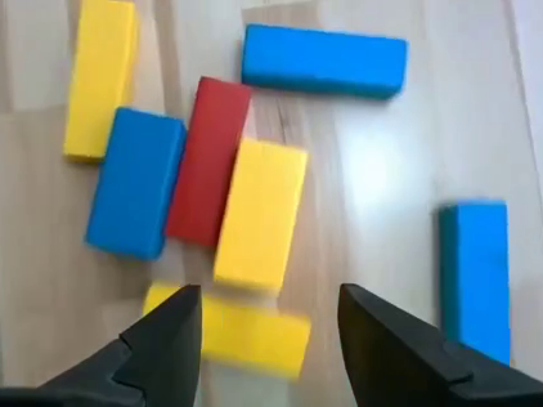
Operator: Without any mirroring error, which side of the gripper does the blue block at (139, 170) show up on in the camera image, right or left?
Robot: left
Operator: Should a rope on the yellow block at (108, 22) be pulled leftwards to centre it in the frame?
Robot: no
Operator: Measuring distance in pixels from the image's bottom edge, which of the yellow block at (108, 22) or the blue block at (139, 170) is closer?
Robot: the blue block
